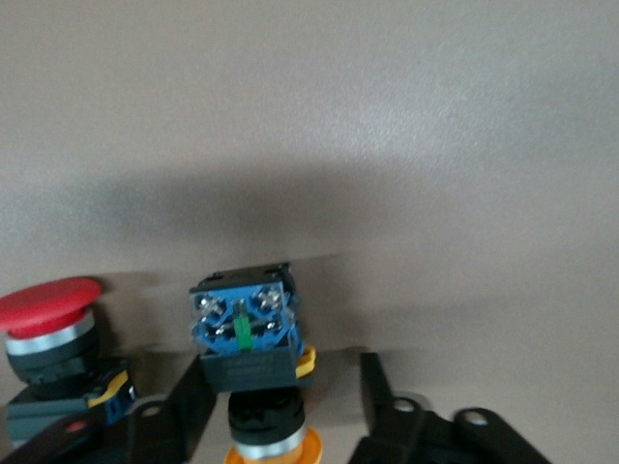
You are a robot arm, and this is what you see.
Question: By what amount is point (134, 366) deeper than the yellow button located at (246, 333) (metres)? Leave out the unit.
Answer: 0.033

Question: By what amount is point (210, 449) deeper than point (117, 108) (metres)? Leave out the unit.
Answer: 0.027

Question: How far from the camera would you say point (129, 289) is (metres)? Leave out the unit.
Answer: 0.160

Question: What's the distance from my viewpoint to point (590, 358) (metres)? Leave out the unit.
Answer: 0.157

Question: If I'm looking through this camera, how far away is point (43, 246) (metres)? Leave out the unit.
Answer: 0.158

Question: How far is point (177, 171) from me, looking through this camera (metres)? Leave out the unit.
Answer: 0.150

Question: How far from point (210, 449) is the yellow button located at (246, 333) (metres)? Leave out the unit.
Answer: 0.079

